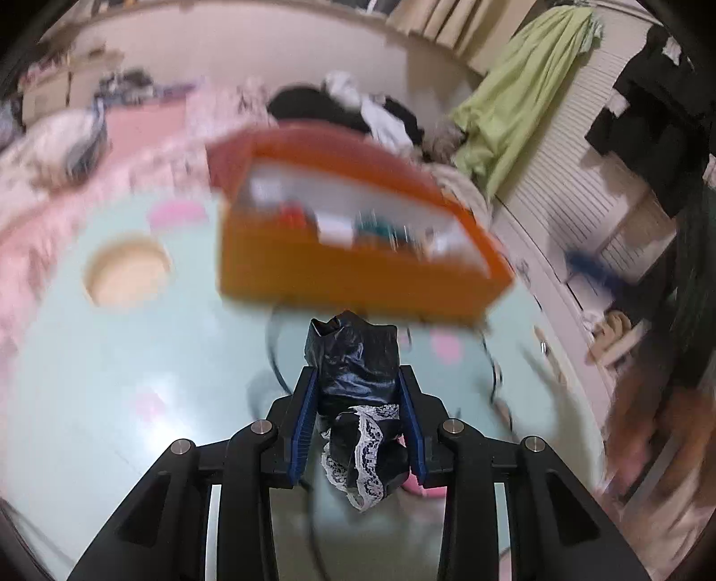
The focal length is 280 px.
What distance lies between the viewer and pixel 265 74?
94.2cm

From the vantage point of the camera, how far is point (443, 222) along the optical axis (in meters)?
0.335

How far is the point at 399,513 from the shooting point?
0.128 meters

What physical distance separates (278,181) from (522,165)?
1114 millimetres

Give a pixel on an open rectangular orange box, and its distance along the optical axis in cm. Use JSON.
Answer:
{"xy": [358, 268], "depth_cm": 18.6}

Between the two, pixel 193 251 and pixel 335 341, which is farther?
pixel 193 251

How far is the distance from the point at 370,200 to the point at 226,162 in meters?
0.212

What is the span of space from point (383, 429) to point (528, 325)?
33.3 cm

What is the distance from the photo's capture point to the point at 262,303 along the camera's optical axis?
18.9 centimetres

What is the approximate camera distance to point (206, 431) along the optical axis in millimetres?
119

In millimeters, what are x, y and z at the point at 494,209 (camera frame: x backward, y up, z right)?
(-1066, 408, 605)

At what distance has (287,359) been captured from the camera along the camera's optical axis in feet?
0.555

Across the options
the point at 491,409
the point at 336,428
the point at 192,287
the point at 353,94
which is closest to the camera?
the point at 336,428

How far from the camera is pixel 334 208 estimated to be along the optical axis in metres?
0.301

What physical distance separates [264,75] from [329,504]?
5.020 feet

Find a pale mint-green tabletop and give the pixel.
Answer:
(111, 380)

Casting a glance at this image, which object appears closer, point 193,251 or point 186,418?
point 186,418

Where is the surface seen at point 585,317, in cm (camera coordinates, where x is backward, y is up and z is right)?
(-65.0, -4.9, 71.8)

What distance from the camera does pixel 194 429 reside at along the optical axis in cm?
11.7
